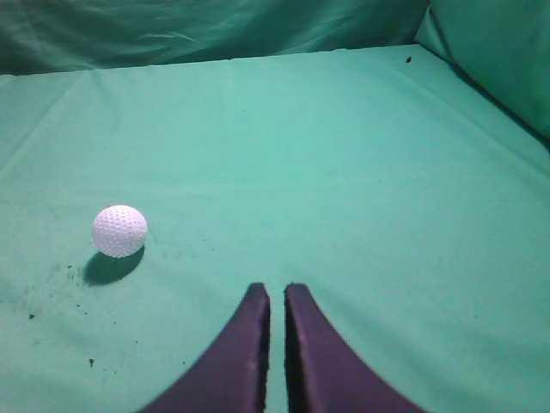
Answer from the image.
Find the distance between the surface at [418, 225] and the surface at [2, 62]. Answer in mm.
They're about 733 millimetres apart.

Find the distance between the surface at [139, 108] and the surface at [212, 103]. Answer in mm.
They're about 96 millimetres apart.

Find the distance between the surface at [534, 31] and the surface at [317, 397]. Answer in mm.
They're about 469 millimetres apart.

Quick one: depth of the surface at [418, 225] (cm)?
Somewhere near 33.1 centimetres.

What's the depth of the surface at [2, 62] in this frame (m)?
Its depth is about 0.716 metres.

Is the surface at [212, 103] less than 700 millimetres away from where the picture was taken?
Yes.

